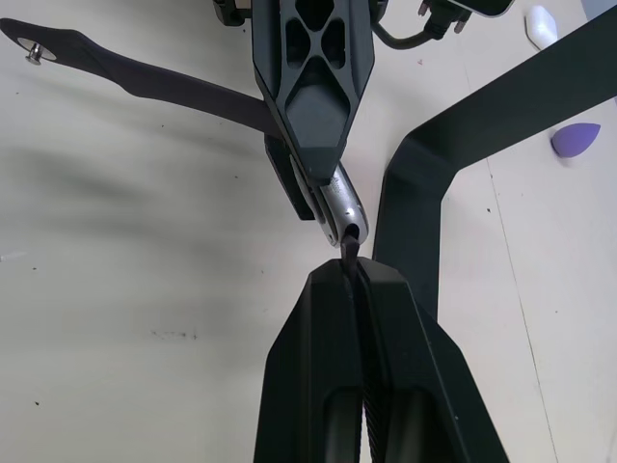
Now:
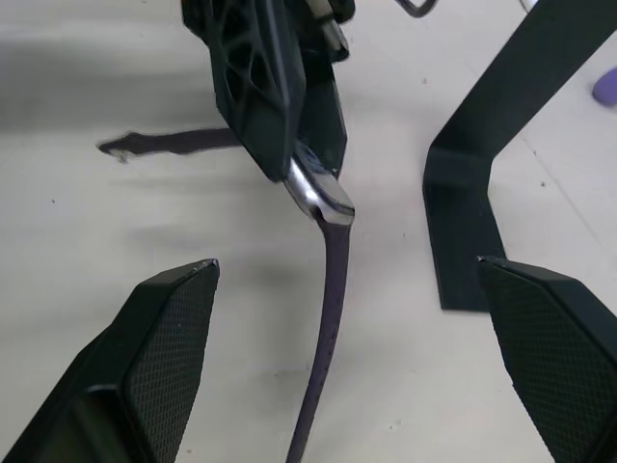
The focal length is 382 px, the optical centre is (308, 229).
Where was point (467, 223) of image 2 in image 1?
[414, 224]
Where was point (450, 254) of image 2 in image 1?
[390, 250]
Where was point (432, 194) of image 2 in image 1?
[392, 184]
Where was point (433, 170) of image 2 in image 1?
[401, 160]
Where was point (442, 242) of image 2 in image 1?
[387, 236]
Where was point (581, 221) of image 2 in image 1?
[507, 255]
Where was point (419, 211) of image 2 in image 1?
[374, 197]
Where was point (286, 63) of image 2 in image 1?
moved
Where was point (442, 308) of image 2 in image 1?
hidden
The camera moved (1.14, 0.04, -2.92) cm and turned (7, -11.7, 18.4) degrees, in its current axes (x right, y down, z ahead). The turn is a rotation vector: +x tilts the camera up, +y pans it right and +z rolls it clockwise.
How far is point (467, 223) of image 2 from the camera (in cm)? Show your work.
Match in image 1: (414, 224)
Lens distortion: small
Without the rotation = (414, 224) rotated by (-7, 11.7, -18.4) degrees = (503, 222)
Parallax in x = 503 − 467 = 36 px
Pixels from centre = 503 − 308 = 195 px
Depth = (focal length × move right − pixels from centre × move ahead) ÷ parallax = (382 × 1.14 − 195 × (-2.92)) ÷ 36 = (435.48 − (-569.4)) ÷ 36 = 1004.88 ÷ 36 = 27.9 cm
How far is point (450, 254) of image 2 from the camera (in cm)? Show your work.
Match in image 1: (390, 250)
Lens distortion: small
Without the rotation = (390, 250) rotated by (-7, 11.7, -18.4) degrees = (487, 257)
Parallax in x = 487 − 450 = 37 px
Pixels from centre = 487 − 308 = 179 px
Depth = (focal length × move right − pixels from centre × move ahead) ÷ parallax = (382 × 1.14 − 179 × (-2.92)) ÷ 37 = (435.48 − (-522.68)) ÷ 37 = 958.16 ÷ 37 = 25.9 cm
